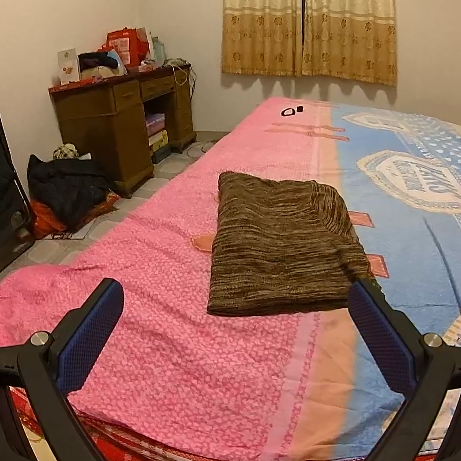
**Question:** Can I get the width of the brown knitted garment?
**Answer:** 18.2 cm

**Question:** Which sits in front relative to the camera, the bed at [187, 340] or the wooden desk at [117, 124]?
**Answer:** The bed

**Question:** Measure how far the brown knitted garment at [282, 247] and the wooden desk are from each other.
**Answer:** 156.1 cm

